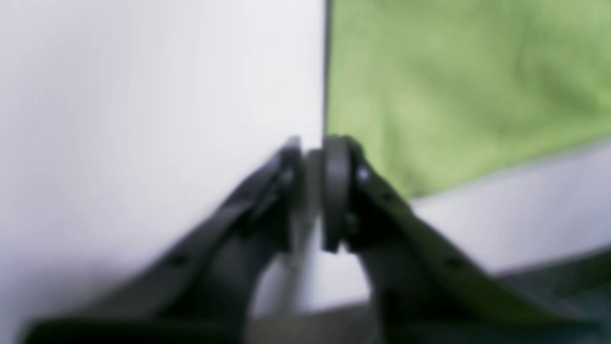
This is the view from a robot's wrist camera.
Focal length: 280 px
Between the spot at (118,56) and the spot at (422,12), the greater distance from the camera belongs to the spot at (422,12).
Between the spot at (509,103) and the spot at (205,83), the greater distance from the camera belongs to the spot at (509,103).
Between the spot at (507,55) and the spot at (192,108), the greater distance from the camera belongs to the spot at (507,55).
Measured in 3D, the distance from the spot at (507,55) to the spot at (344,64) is 99mm.
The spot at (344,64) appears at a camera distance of 127mm.
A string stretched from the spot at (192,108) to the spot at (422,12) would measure 114mm.
